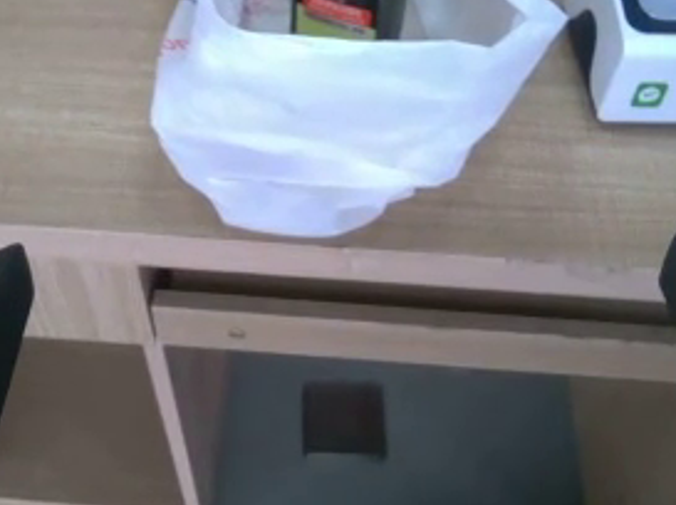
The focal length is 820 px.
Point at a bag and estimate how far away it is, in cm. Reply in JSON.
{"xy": [308, 125], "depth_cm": 35.9}
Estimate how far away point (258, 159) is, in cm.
37.9
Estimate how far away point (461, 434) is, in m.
1.100
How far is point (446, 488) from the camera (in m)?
1.058
